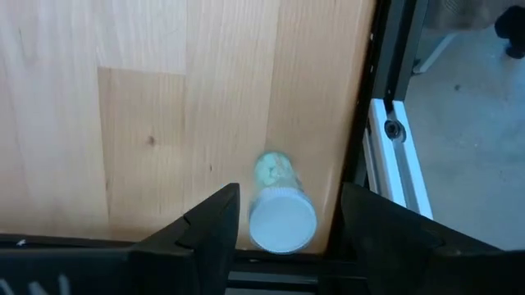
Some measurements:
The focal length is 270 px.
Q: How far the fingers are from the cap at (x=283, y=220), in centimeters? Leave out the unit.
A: 1.2
